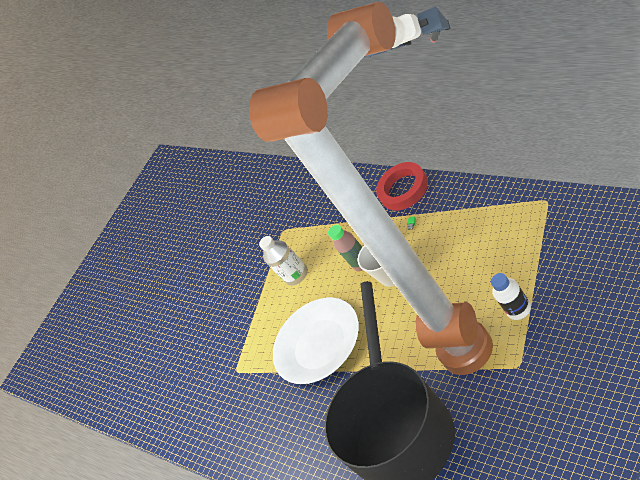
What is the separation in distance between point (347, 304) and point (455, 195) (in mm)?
322

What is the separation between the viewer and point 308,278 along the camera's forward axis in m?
2.14

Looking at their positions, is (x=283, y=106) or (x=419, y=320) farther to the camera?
(x=419, y=320)

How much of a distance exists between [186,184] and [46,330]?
1.685 ft

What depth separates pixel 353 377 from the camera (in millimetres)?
1770

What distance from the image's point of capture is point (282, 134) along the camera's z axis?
1.39m

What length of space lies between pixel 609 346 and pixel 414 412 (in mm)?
364

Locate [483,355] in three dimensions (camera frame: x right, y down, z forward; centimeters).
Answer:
(29.0, 20.5, 176.3)

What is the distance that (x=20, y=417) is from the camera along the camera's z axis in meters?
3.46

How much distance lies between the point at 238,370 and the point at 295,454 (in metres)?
0.28

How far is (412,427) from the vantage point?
1.77 metres

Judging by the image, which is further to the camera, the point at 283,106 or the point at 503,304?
the point at 503,304

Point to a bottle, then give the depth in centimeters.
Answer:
(283, 261), 209.5 centimeters

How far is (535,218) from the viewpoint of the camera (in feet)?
6.28

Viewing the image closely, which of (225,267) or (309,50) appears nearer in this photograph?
(225,267)

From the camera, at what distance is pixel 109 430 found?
2.18m

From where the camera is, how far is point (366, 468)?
164.1 centimetres

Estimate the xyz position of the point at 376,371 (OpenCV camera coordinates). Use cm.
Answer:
(10.1, 23.5, 177.2)
